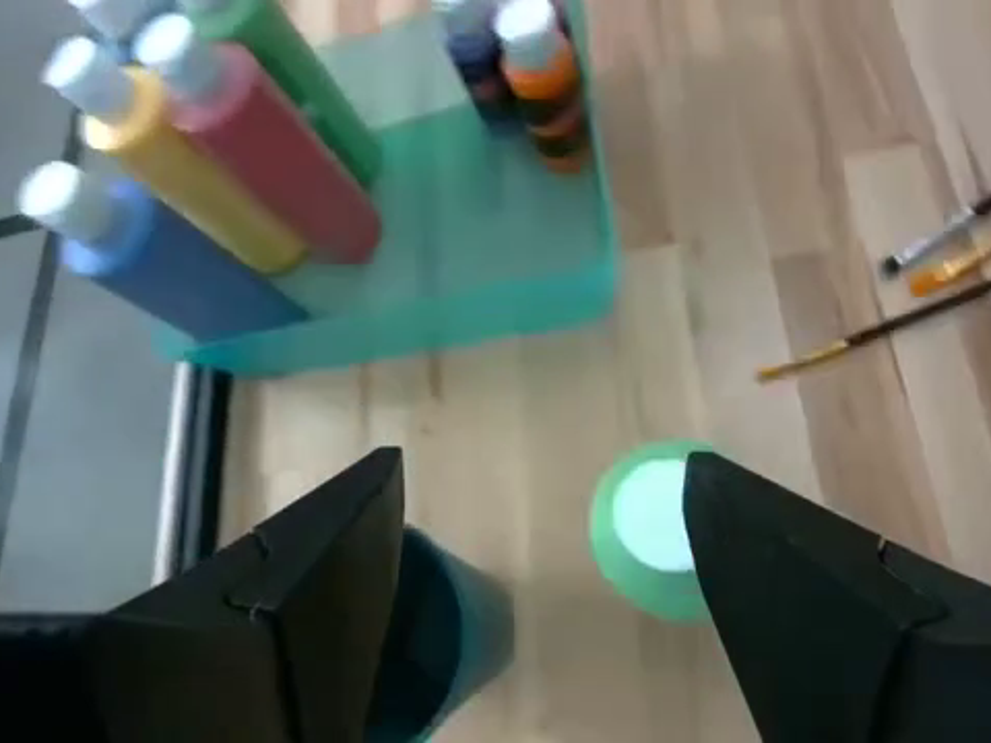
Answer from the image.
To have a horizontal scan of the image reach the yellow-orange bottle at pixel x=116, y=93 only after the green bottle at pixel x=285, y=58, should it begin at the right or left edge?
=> Right.
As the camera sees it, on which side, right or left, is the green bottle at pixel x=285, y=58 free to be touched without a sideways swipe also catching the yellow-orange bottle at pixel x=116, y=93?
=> Right.
